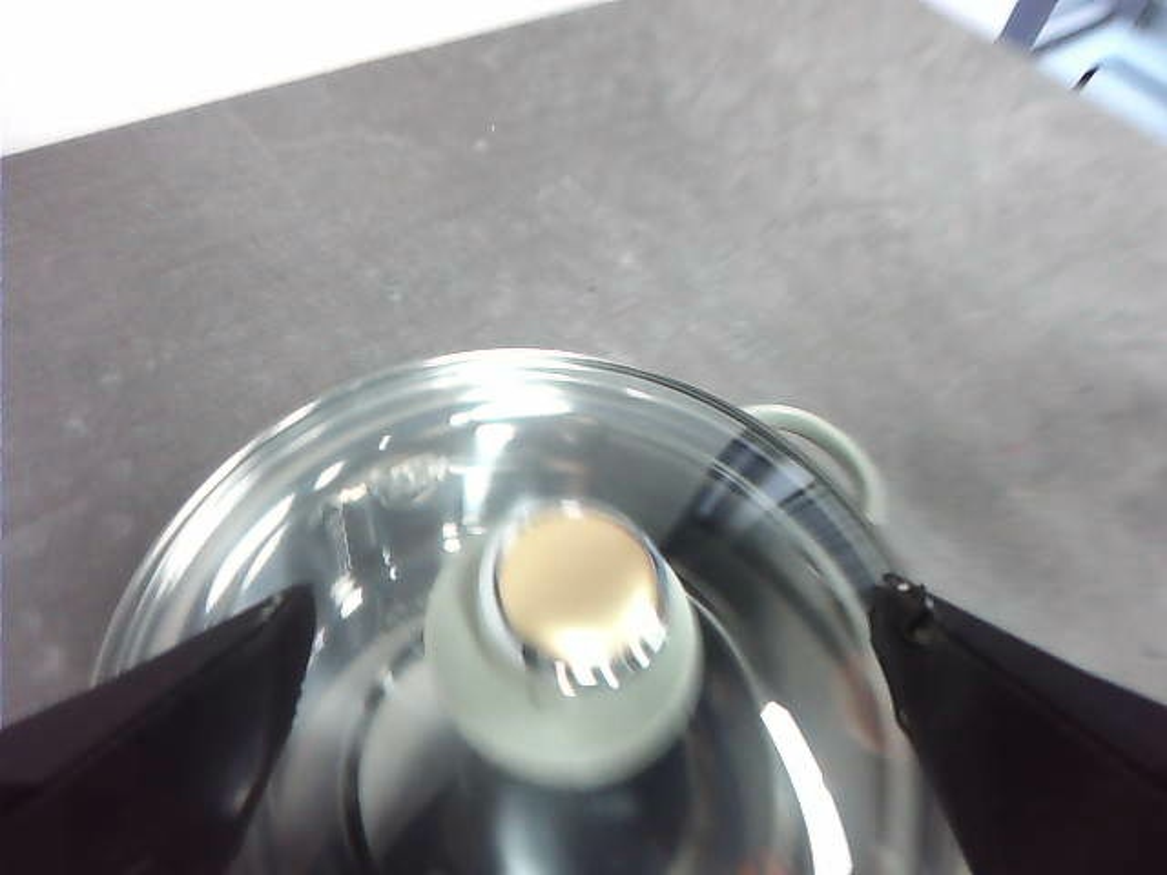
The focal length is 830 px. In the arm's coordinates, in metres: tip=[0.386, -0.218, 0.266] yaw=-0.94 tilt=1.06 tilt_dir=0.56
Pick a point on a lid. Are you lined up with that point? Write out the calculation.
Lid: at (593, 660)
Where the gripper would land if it went straight down: (556, 780)
Offset right in the image ≈ 0.007 m
Offset up in the image ≈ 0.018 m
Image right, in the arm's axes = (cos(yaw), sin(yaw)) = (cos(-0.94), sin(-0.94)) = (0.590, -0.808)
Image up, in the arm's axes = (-sin(yaw), cos(yaw)) = (0.808, 0.590)
Move = offset right * image right + offset up * image up = 0.007 * (0.590, -0.808) + 0.018 * (0.808, 0.590) = (0.019, 0.005) m
Target = tip + move = (0.386, -0.218) + (0.019, 0.005) = (0.405, -0.213) m
Distance to move = sqrt(0.019^2 + 0.005^2) = 0.01965 m
Lined up (within 0.02 m)? 0.01965 < 0.02, so yes
